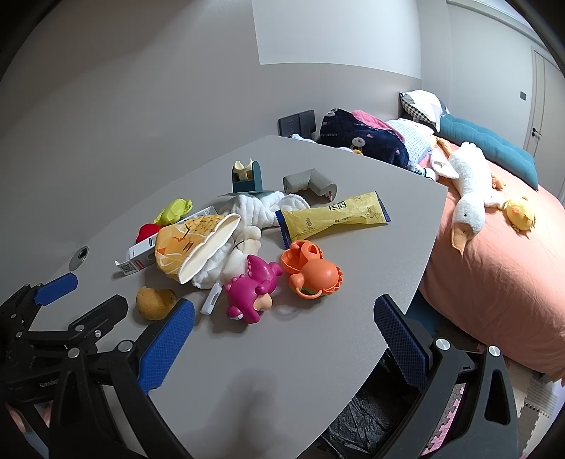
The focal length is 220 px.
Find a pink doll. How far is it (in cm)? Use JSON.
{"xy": [248, 292], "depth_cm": 17.8}
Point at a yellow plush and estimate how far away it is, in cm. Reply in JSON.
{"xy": [154, 303], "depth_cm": 18.6}
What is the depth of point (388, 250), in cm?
24.0
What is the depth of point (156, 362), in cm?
6.3
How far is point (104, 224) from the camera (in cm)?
34.1
